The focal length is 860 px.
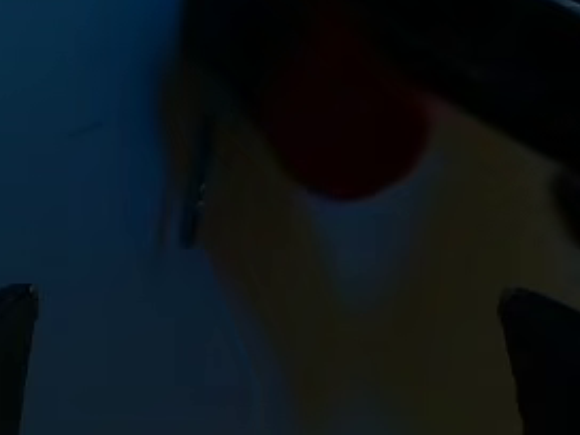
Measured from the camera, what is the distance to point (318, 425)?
0.22 metres

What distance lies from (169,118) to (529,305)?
0.299 ft

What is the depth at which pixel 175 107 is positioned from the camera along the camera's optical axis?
0.559 feet

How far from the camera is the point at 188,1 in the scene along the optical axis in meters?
0.16

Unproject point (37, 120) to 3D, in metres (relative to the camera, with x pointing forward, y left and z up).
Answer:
(0.153, 0.046, 0.018)

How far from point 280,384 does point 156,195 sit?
6.3 cm

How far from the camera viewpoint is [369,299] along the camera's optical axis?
0.22m

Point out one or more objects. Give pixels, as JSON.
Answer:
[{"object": "red tag", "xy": [346, 118]}]

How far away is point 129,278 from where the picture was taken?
17.5cm

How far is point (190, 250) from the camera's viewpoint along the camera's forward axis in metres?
0.18

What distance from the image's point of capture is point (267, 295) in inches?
7.84

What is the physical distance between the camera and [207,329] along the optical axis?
192 mm

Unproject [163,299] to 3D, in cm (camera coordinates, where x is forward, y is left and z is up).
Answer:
(18.2, 2.7, -1.8)
